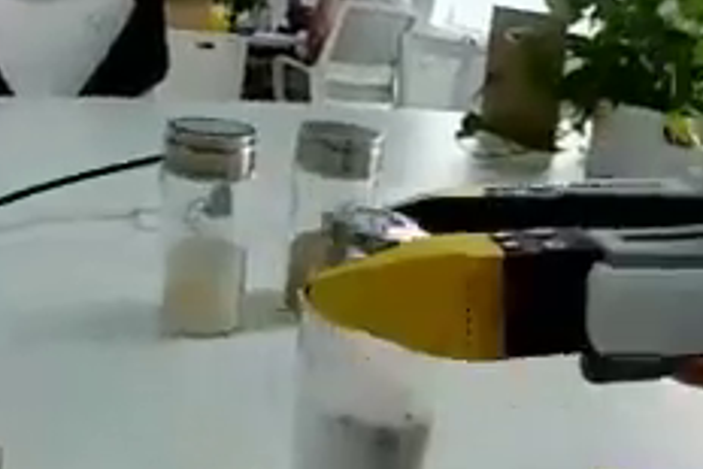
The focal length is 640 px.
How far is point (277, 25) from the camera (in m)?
3.345
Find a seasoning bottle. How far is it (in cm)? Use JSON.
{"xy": [207, 149], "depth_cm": 33.2}
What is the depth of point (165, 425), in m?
0.278
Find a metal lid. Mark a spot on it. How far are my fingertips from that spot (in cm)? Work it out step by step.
Where the fingertips would meet: at (425, 453), depth ~ 12.4 cm
Metal lid: at (334, 149), depth ~ 38.3 cm
Ahead = object depth - fingertip depth = 38.3 - 12.4 = 25.9 cm
Right of the fingertips ~ -6.0 cm
Down from the fingertips ~ -8.6 cm
Straight-line distance = sqrt(ahead**2 + right**2 + down**2) = sqrt(25.9**2 + (-6.0)**2 + (-8.6)**2) = 27.9 cm
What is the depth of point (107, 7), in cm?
105.5
